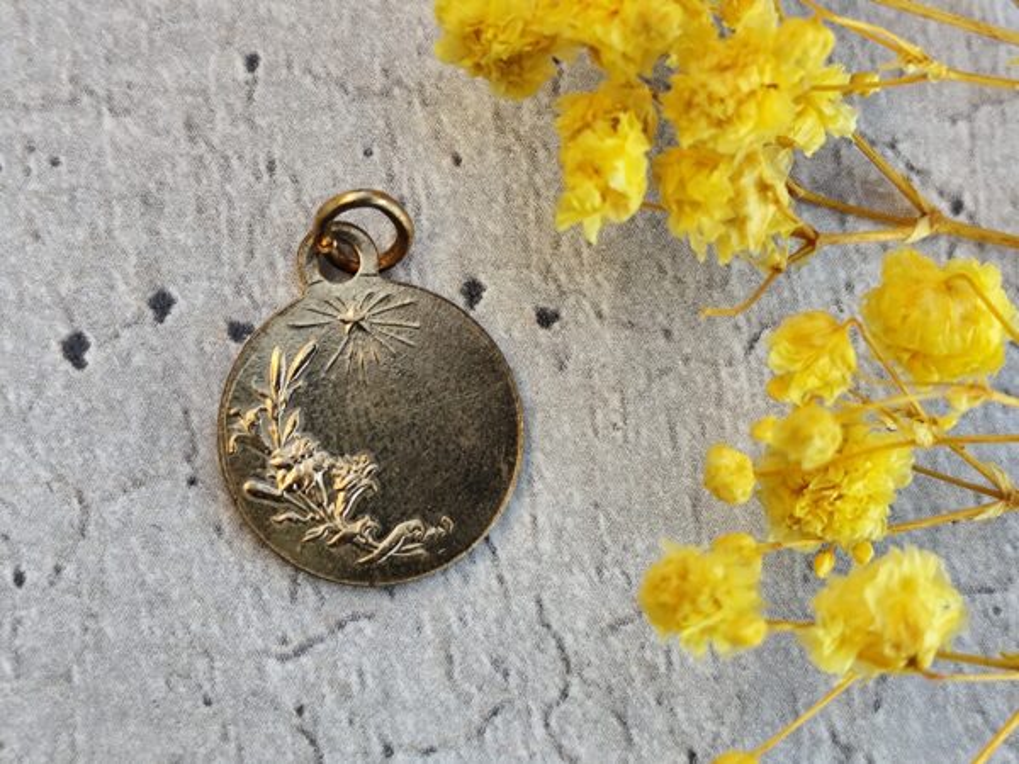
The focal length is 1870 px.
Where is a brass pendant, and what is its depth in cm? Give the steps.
Pixel: (369, 416)
Edge pixels: (345, 196), (386, 583)
Span in the image = √((386 - 345)² + (583 - 196)²) = 389 px
Real span ≈ 2.4 cm
Depth = focal length × real span / span in the image = 1870 × 2.4 / 389 = 11.5 cm
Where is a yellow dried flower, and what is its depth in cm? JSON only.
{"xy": [760, 89], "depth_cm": 9.6}
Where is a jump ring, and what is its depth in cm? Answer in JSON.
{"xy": [362, 202], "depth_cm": 11.3}
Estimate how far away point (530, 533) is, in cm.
11.8
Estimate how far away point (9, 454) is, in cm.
11.4
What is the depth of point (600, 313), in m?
0.120
